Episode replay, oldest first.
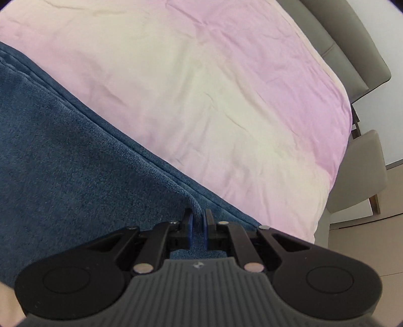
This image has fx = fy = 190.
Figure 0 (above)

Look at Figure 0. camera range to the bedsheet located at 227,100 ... 31.0 centimeters
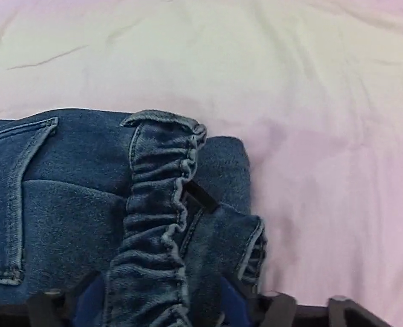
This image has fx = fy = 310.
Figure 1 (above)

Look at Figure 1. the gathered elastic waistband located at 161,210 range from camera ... 14.8 centimeters
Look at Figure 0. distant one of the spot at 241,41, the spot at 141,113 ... The spot at 241,41
